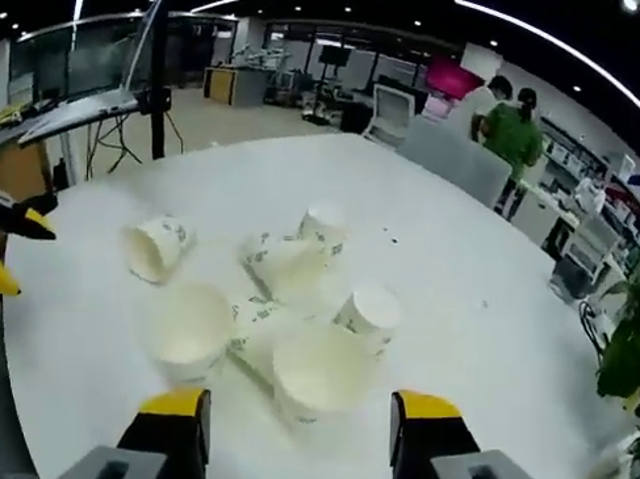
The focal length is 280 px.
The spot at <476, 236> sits 639 mm from the camera.
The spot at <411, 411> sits 79 mm from the camera.
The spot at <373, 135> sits 2068 mm from the camera.
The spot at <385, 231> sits 523 mm from the camera.
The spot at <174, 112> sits 3420 mm from the camera.
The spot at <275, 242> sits 313 mm from the camera.
